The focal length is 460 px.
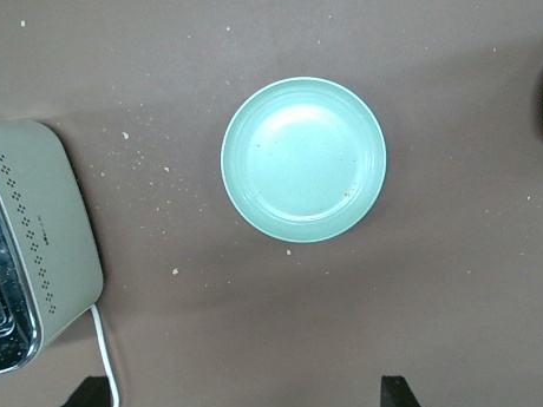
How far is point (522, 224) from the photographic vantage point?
0.575 meters

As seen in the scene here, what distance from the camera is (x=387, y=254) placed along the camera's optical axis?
58.7cm

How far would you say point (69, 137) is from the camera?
573mm

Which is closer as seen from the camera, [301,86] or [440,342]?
[301,86]

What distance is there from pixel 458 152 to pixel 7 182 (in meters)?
0.499

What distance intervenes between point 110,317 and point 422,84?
501mm

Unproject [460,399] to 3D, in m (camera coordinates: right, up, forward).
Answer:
(0.261, -0.270, 0.618)

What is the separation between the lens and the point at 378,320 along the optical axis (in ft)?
1.975

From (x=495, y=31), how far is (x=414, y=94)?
4.61 inches

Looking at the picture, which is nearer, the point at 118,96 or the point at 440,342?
the point at 118,96

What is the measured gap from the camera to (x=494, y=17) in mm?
535

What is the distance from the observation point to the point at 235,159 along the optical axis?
561 mm

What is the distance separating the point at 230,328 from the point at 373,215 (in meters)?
0.241

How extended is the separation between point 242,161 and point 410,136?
8.20 inches

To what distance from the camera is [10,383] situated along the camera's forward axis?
63.3cm

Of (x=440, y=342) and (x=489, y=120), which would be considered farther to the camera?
(x=440, y=342)

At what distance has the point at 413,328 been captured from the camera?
60.3 cm

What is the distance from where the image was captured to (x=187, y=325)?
61.1 cm

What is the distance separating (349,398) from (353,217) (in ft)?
0.846

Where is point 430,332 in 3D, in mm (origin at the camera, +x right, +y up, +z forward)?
(212, -172, 603)

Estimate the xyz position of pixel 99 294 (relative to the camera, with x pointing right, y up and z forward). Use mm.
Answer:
(-222, -118, 589)
